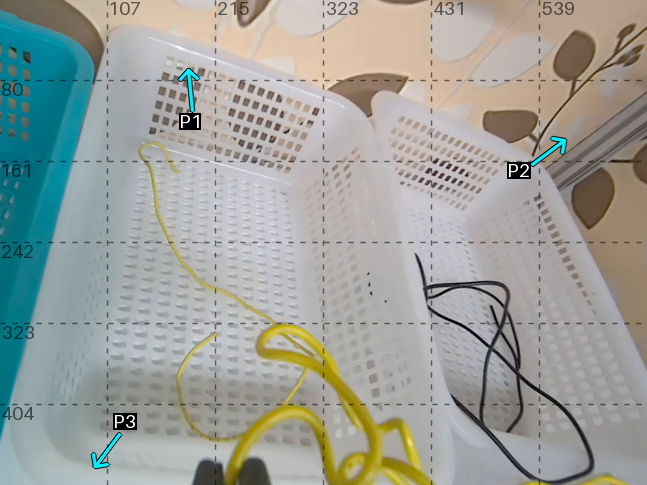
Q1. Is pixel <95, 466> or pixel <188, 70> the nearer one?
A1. pixel <95, 466>

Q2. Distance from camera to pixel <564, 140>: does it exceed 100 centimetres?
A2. no

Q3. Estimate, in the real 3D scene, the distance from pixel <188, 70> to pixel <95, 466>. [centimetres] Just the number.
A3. 32.0

